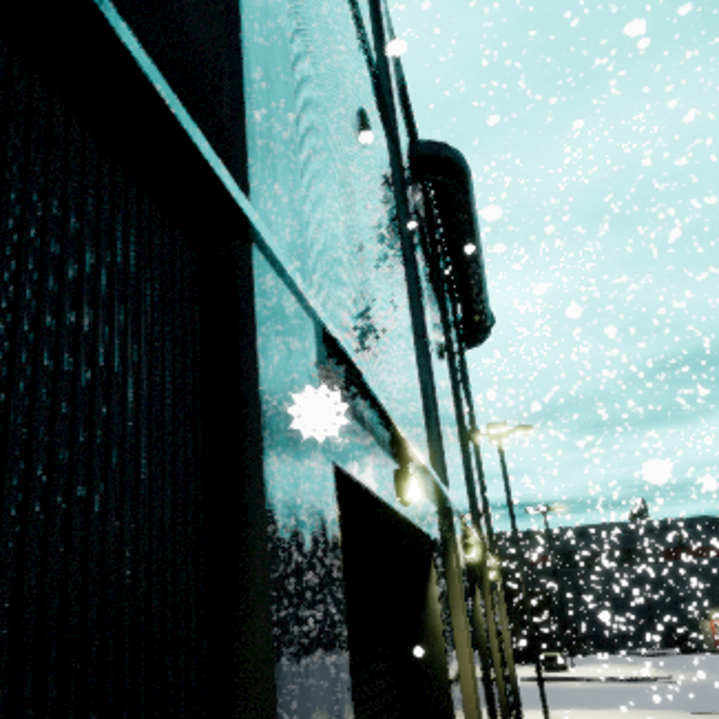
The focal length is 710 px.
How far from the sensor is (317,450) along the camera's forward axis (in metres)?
3.23

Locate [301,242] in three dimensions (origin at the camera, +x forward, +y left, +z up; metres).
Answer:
(3.61, 0.31, 0.60)

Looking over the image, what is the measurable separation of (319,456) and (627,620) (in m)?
73.2

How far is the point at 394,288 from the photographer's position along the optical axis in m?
9.62

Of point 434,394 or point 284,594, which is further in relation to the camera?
point 434,394

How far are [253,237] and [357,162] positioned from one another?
18.2 feet

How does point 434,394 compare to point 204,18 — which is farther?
point 434,394

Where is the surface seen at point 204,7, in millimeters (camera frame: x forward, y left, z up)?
(3128, 707, 1592)

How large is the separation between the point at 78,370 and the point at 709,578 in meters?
75.7

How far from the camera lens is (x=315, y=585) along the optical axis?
284cm

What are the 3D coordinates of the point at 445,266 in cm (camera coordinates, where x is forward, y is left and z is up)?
(2571, -282, 323)

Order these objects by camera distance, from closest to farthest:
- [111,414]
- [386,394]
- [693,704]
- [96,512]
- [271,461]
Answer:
[96,512], [111,414], [271,461], [386,394], [693,704]

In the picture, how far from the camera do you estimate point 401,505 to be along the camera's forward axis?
6.99 metres

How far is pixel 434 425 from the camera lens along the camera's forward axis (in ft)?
34.5

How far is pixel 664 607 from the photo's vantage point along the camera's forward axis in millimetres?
68322

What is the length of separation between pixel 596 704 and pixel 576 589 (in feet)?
129

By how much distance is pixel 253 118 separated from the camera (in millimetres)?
3060

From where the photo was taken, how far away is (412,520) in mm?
7579

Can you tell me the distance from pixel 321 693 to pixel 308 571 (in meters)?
0.44

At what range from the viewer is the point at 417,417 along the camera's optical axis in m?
9.68

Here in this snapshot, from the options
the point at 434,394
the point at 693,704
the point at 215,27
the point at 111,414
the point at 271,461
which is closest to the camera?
the point at 111,414

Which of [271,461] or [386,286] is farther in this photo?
[386,286]

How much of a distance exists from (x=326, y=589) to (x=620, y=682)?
44.1 metres
